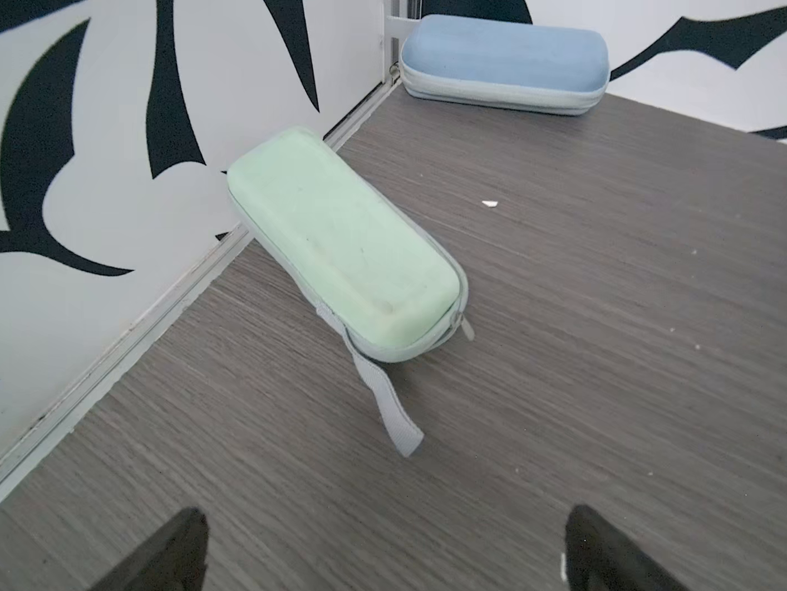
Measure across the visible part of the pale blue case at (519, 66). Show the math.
Physical size ≈ 17.7 cm
Edges: (401, 54), (608, 75)
Apparent size = sqrt((608 - 401)^2 + (75 - 54)^2) = 208 px
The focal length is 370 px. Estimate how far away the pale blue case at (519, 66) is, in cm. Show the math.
Depth = focal length * physical size / apparent size = 370 * 17.7 / 208 = 31.5 cm
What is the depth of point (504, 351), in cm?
22.6
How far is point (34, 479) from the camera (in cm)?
19.6
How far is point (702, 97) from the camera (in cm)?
35.4
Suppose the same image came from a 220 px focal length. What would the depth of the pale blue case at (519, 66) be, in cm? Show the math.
Depth = focal length * physical size / apparent size = 220 * 17.7 / 208 = 18.7 cm
